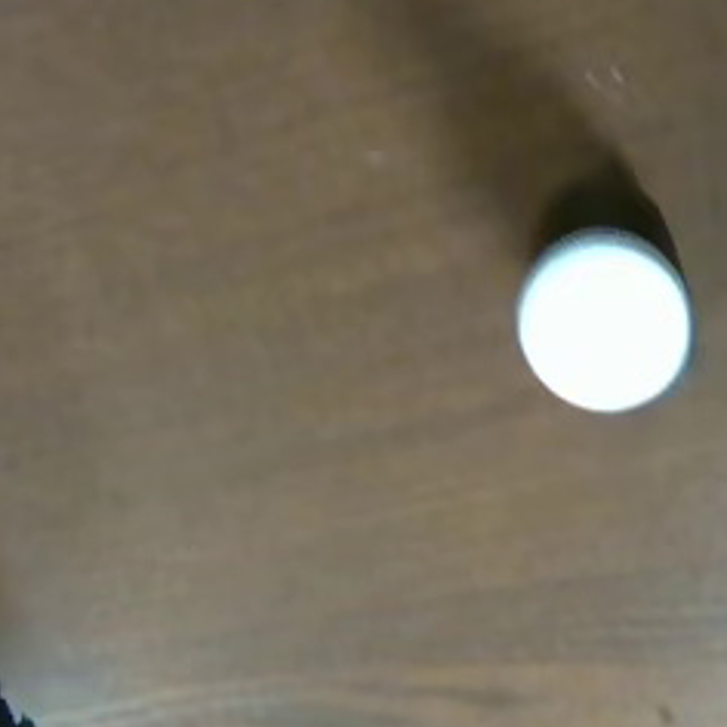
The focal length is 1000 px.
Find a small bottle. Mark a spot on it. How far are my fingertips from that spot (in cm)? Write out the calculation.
Where the fingertips would meet: pixel (475, 674), depth ≈ 9.5 cm
Small bottle: pixel (605, 300), depth ≈ 17.0 cm
Forward = object depth - fingertip depth = 17.0 - 9.5 = 7.5 cm
Right of the fingertips ≈ 2.2 cm
Down from the fingertips ≈ -3.6 cm
Distance = √(forward² + right² + down²) = √(7.5² + 2.2² + (-3.6)²) = 8.6 cm
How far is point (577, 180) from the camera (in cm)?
28.2
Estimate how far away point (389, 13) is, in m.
0.285
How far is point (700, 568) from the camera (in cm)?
28.9
